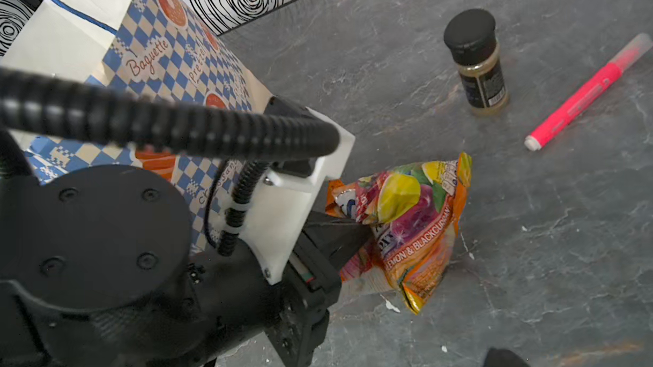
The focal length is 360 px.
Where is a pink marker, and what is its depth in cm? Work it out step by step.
Location: (641, 43)
Opposite edges: (528, 148), (649, 37)
Size in pixels = sqrt((649 - 528)^2 + (148 - 37)^2) = 164 px
Actual size: about 13.8 cm
Depth = focal length * actual size / size in pixels = 360 * 13.8 / 164 = 30.3 cm
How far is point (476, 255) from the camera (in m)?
0.318
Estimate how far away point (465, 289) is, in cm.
31.0
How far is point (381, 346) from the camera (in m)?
0.323
